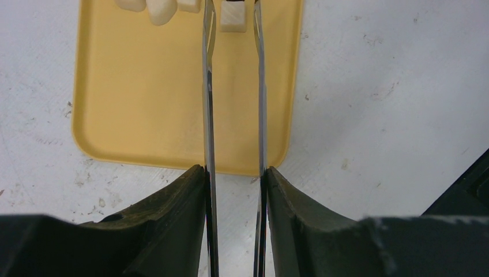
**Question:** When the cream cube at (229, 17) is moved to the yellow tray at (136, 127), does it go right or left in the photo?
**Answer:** Left

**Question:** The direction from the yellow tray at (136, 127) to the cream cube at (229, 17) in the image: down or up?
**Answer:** Up

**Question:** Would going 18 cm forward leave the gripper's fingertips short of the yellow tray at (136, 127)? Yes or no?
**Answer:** No

